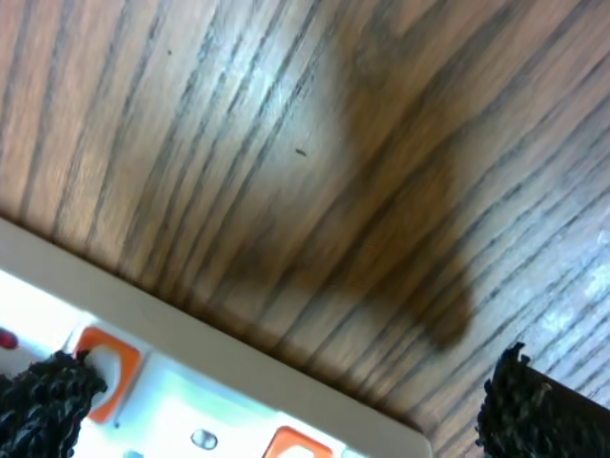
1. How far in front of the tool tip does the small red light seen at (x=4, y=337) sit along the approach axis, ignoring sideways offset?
7 mm
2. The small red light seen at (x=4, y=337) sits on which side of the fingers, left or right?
Left
